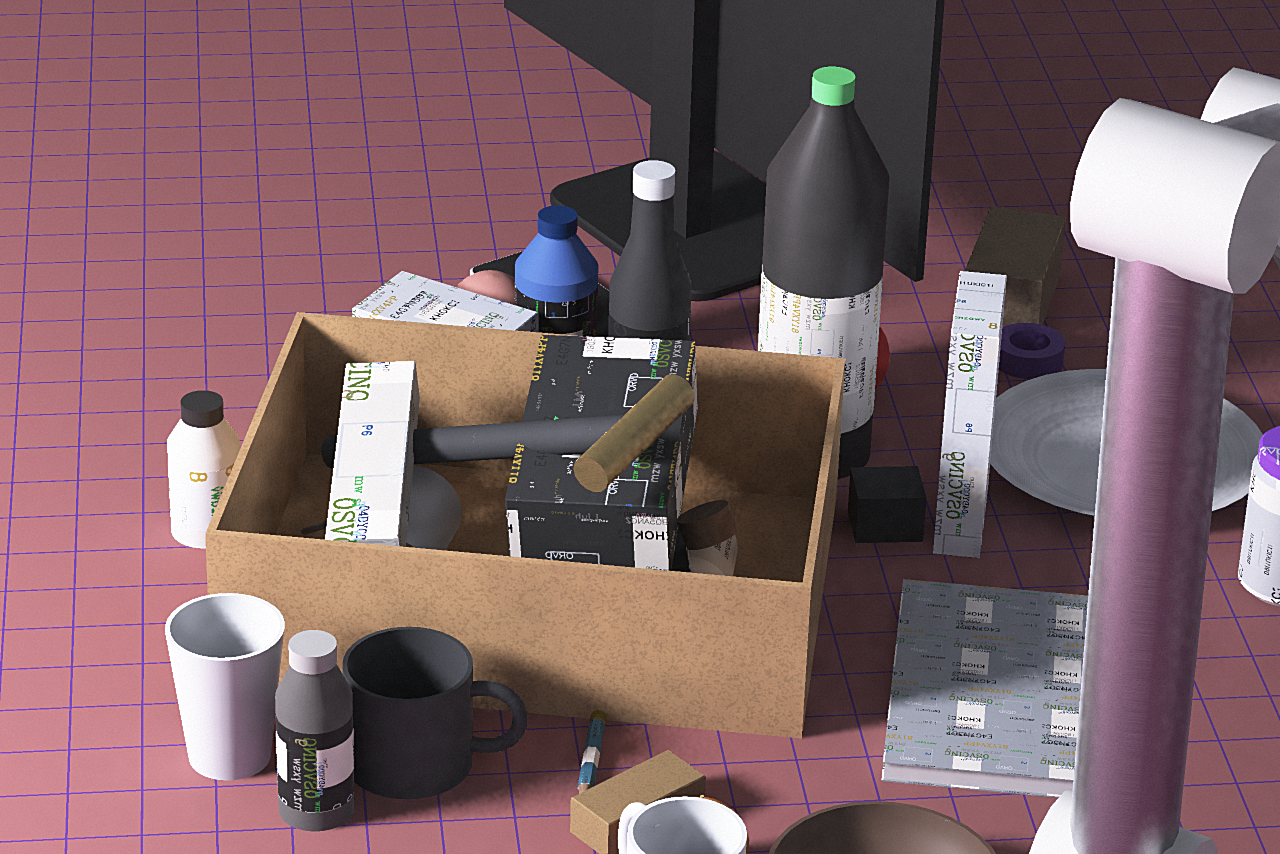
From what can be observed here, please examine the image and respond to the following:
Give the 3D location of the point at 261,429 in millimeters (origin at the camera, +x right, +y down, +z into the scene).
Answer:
(-262, 2, 2551)

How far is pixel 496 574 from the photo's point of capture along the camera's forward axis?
241.0 centimetres

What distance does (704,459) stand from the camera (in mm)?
2692

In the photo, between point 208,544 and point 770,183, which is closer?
point 208,544

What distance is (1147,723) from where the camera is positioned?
6.687 ft

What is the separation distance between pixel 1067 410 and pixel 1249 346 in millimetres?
197

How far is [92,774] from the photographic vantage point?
2.39 metres

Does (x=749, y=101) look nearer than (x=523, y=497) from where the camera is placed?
No

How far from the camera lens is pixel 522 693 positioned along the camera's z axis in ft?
8.06

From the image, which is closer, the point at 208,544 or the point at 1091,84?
the point at 208,544

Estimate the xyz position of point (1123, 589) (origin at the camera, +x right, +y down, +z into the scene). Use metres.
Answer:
(0.262, 0.088, 1.993)

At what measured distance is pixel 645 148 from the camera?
3.18m

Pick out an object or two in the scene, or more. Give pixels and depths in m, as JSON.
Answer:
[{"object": "pencil", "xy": [592, 751], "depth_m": 2.413}, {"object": "box", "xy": [1022, 259], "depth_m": 2.912}]

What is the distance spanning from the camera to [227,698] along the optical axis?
2.35m

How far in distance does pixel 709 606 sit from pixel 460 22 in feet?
3.67

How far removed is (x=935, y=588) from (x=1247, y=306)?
0.53 m

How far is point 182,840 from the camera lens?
233.7 cm

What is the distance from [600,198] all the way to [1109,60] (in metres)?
0.56
